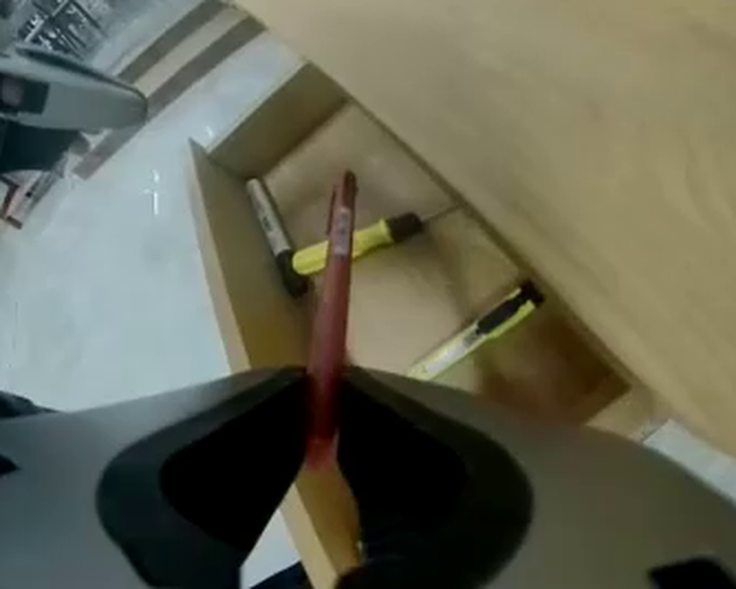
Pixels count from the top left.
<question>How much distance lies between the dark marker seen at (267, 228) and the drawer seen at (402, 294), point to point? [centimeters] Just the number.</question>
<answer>14.1</answer>
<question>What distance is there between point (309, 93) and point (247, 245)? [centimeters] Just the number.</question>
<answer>16.2</answer>
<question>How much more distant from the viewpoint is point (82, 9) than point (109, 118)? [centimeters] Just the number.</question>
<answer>160.0</answer>
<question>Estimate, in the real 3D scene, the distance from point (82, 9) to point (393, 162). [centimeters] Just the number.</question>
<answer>400.4</answer>
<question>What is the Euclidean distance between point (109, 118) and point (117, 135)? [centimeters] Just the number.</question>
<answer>159.3</answer>
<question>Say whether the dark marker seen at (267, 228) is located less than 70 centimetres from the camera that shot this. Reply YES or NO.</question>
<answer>YES.</answer>
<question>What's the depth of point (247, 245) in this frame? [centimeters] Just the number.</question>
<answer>26.0</answer>
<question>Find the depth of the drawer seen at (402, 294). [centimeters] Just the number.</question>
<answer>24.4</answer>
